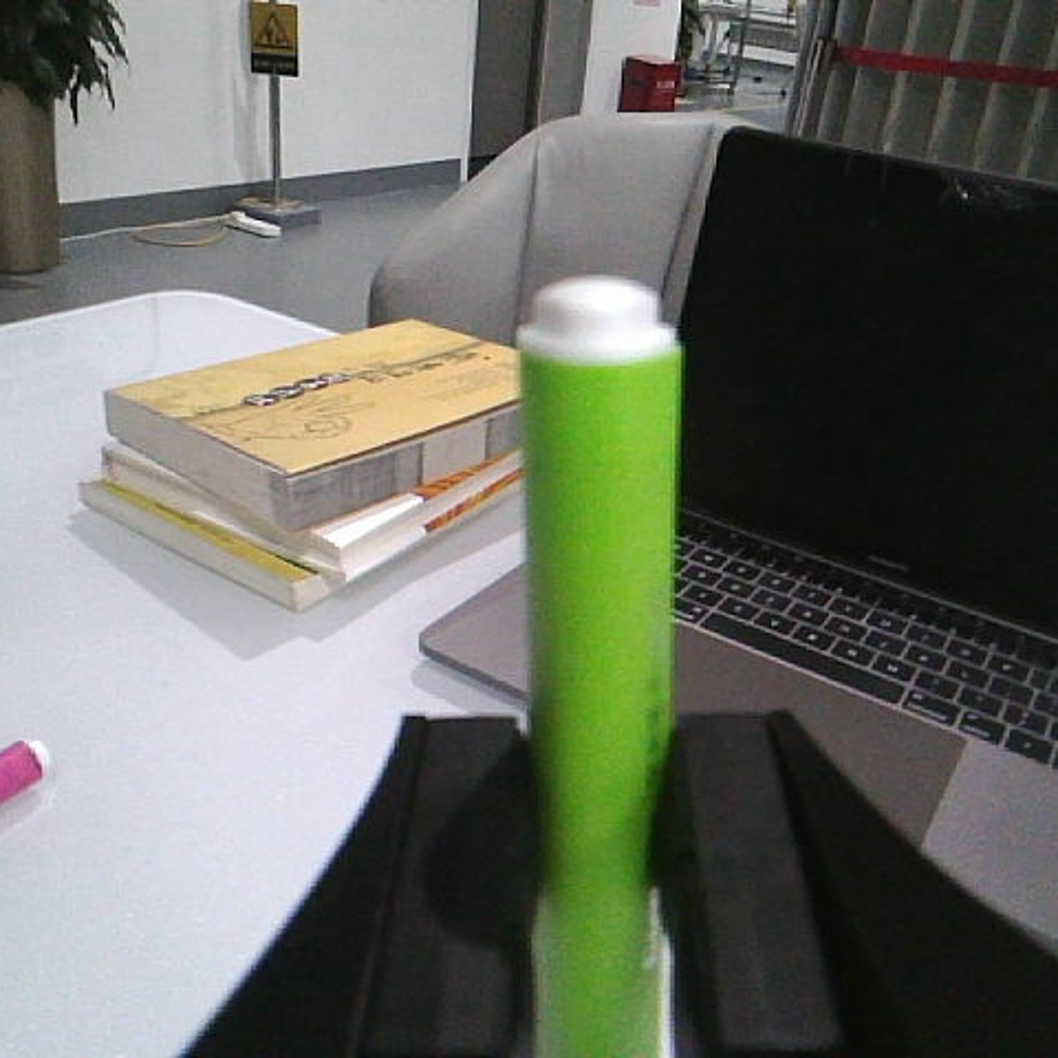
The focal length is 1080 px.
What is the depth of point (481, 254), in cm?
100.1
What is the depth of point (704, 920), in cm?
8.6
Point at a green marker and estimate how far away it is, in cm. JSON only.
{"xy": [598, 351], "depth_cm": 8.8}
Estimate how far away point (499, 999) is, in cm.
7.6
